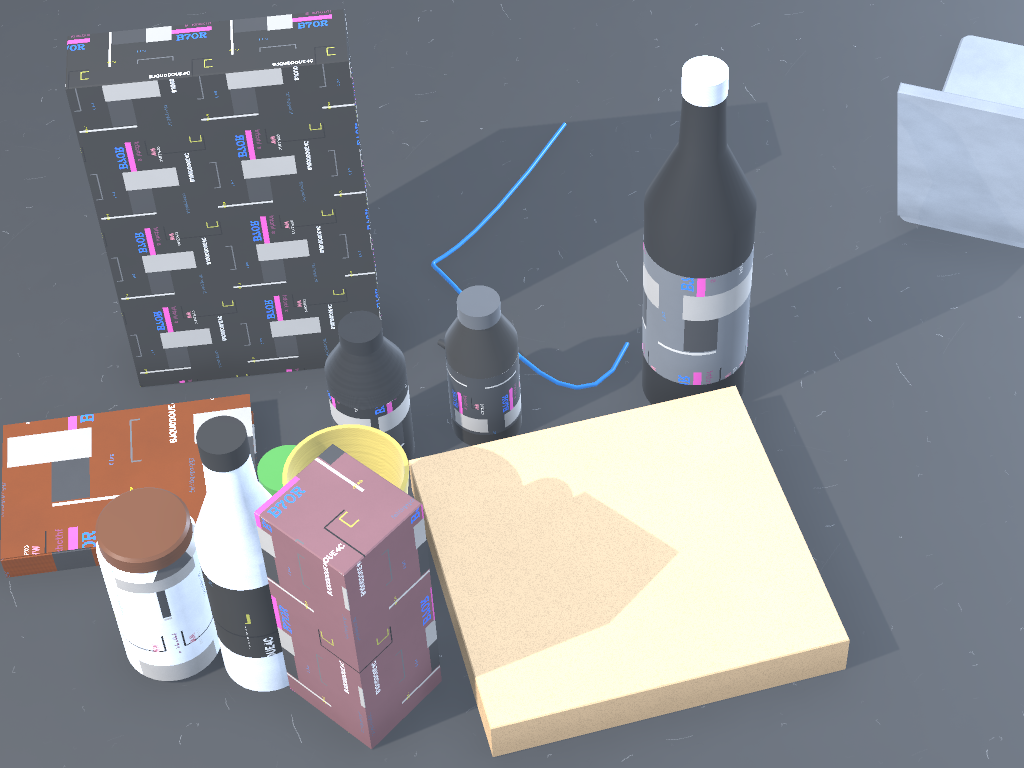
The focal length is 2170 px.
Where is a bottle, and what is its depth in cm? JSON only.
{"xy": [697, 250], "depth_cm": 145.4}
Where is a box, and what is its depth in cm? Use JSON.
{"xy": [623, 570], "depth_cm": 145.7}
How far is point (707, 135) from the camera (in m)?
1.406
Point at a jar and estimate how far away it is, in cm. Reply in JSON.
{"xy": [156, 583], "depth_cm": 136.6}
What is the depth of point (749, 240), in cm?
147.3
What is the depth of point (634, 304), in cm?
166.5
